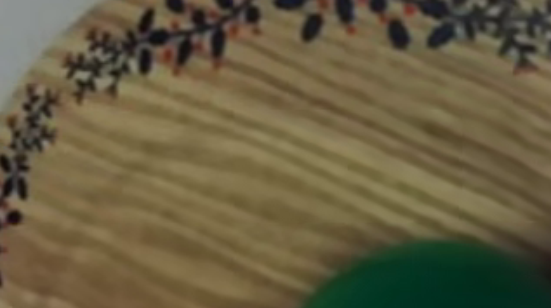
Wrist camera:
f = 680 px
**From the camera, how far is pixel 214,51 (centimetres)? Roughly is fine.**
19 centimeters

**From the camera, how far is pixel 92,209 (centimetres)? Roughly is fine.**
22 centimeters

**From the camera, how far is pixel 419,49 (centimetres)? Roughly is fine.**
17 centimeters

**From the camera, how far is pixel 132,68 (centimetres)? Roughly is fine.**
21 centimeters

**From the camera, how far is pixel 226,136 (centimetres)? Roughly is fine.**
19 centimeters

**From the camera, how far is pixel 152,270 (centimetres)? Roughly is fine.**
21 centimeters

